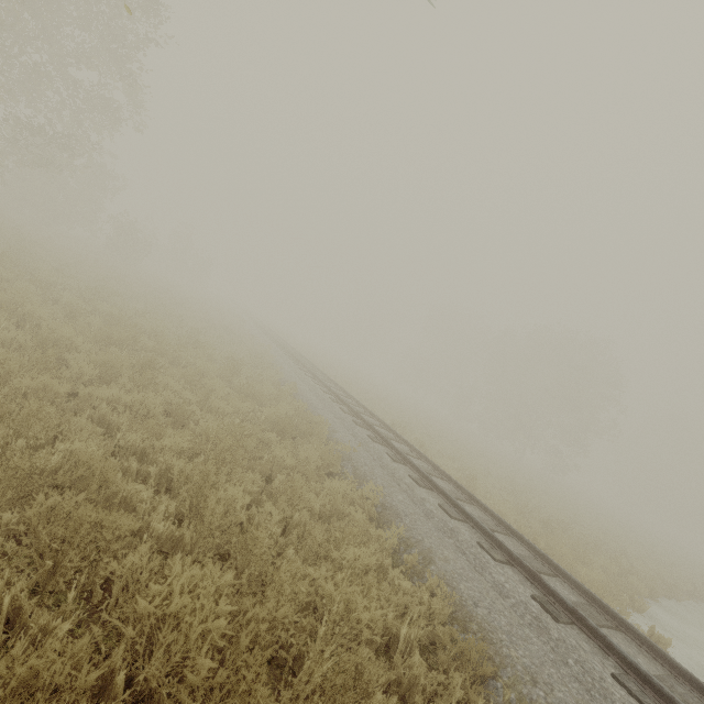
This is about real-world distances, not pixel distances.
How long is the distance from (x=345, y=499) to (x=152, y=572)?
404 centimetres

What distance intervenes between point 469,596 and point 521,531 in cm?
613

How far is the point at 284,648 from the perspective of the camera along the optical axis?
3.22 meters

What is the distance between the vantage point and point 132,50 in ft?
53.6

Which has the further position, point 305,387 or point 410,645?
point 305,387

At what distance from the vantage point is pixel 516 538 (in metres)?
8.09

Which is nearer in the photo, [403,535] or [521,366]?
[403,535]

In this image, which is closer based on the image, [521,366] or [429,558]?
[429,558]

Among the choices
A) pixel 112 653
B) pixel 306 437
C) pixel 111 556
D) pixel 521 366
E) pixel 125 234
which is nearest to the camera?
pixel 112 653

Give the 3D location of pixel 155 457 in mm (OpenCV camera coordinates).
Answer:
(-2695, 1442, 4832)

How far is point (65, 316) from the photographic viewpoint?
8.70 meters

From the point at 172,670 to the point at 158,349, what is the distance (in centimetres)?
804

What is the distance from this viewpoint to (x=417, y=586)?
15.8ft

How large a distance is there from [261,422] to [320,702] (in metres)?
6.44

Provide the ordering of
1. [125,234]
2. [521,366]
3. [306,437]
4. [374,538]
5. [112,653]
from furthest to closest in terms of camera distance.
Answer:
[521,366], [125,234], [306,437], [374,538], [112,653]

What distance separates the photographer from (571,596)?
6539 millimetres

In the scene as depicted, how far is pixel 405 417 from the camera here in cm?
2553

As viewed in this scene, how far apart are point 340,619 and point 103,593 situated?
7.71ft

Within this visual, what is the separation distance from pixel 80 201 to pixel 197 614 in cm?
3347

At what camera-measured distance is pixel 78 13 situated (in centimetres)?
1398

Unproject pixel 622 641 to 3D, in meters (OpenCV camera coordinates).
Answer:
(4.40, 4.72, 5.73)
